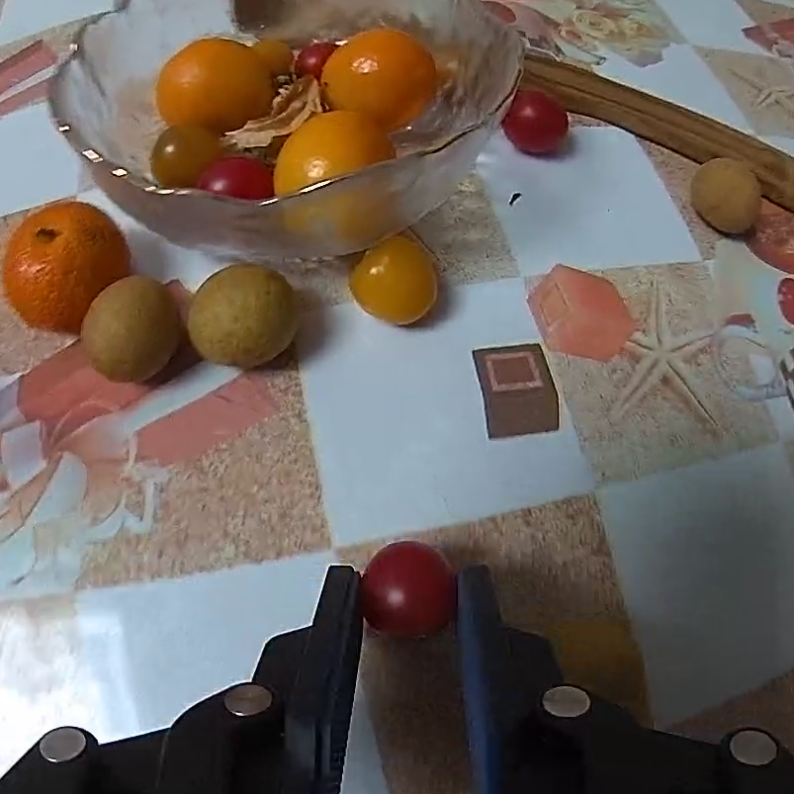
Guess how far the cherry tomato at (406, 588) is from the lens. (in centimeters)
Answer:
11.4 centimeters
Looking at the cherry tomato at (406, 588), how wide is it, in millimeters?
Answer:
18 millimeters
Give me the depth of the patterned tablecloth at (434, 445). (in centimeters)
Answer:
14.9 centimeters
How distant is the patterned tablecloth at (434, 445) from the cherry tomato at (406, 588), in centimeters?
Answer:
4.5 centimeters
